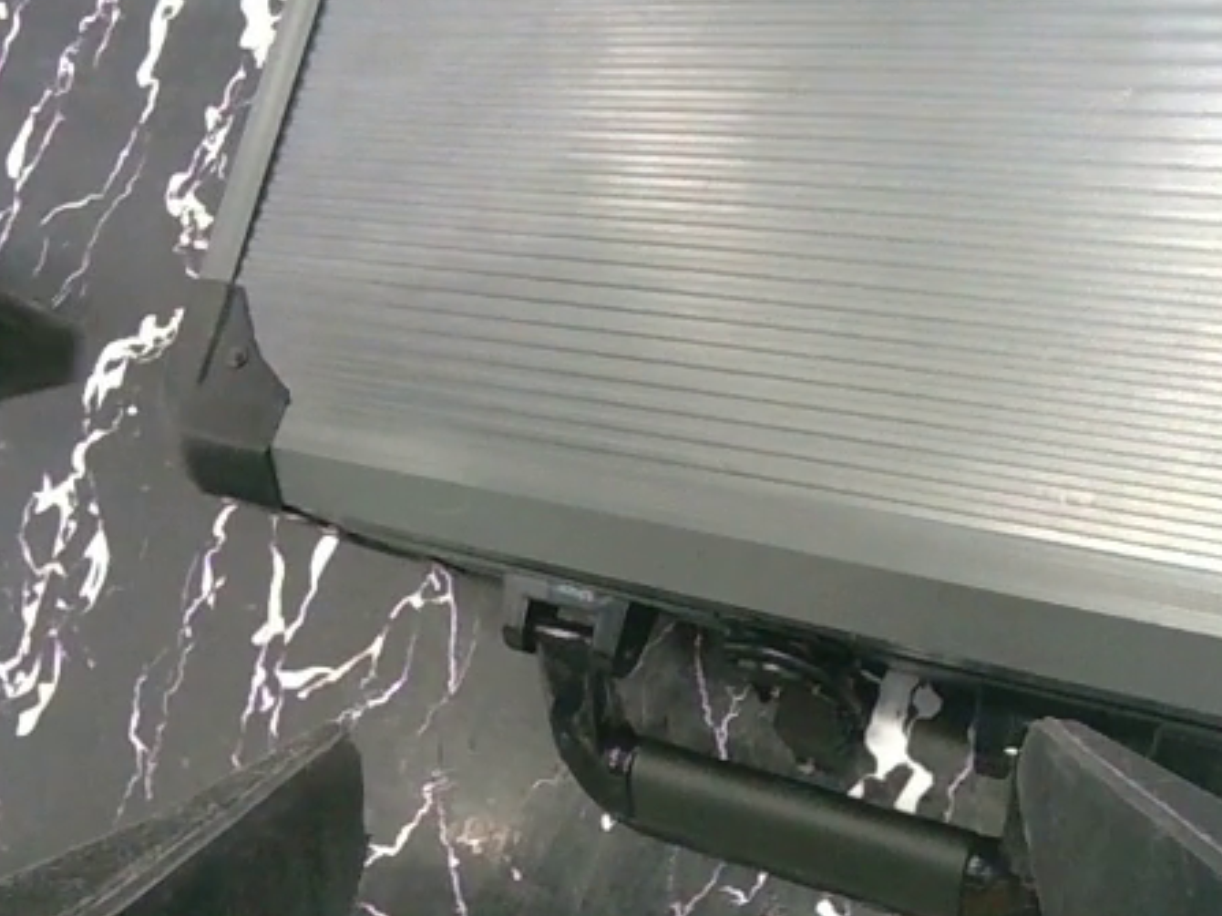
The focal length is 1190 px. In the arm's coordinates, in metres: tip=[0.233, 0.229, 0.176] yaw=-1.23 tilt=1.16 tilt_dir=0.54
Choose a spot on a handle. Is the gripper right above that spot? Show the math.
Handle: pixel (906, 865)
Spot straight below the gripper: (956, 812)
Offset right in the picture ≈ -0.008 m
Offset up in the picture ≈ -0.013 m
Picture right, in the arm's axes = (cos(yaw), sin(yaw)) = (cos(-1.23), sin(-1.23)) = (0.334, -0.942)
Picture up, in the arm's axes = (-sin(yaw), cos(yaw)) = (0.942, 0.334)
Move = offset right * picture right + offset up * picture up = -0.008 * (0.334, -0.942) + (-0.013) * (0.942, 0.334) = (-0.015, 0.003) m
Target = tip + move = (0.233, 0.229) + (-0.015, 0.003) = (0.218, 0.232) m
Distance to move = sqrt((-0.015)^2 + 0.003^2) = 0.015 m
Lined up (within 0.02 m)? 0.015 < 0.02, so yes
